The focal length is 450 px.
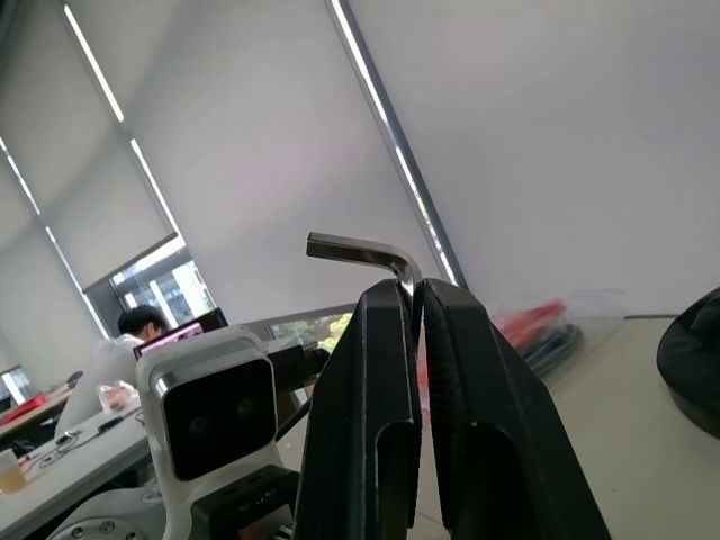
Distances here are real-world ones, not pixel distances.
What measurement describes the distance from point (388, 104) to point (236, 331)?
872mm

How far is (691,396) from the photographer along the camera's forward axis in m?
0.383

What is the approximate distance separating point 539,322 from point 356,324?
1.915ft

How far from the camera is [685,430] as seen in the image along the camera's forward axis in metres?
0.388

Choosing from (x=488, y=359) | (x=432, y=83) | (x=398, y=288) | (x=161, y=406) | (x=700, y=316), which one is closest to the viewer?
(x=488, y=359)

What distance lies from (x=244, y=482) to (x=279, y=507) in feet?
0.065

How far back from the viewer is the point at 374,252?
10.9cm

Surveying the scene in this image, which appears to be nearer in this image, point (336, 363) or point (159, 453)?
point (336, 363)

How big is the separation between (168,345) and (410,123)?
86.0cm

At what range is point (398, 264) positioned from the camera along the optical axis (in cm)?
10.5

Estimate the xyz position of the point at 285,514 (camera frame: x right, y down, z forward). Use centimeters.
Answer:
(-2.6, 9.0, 16.4)

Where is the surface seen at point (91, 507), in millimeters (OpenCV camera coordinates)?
(-127, 115, 214)

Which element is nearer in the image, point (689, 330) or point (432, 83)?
point (689, 330)

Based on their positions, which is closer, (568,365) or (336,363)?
(336,363)

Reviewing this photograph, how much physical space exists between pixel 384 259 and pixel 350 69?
3.304ft

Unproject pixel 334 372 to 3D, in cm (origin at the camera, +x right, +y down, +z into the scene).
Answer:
(-0.3, 1.6, 7.0)

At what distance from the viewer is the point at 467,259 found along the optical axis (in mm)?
982

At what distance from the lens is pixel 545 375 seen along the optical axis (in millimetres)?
559

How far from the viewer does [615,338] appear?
1.866 feet

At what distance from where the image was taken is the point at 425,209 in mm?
994

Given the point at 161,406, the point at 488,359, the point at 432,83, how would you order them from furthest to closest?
the point at 432,83 → the point at 161,406 → the point at 488,359

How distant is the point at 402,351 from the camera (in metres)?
0.069

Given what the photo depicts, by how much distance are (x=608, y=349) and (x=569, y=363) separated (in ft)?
0.161
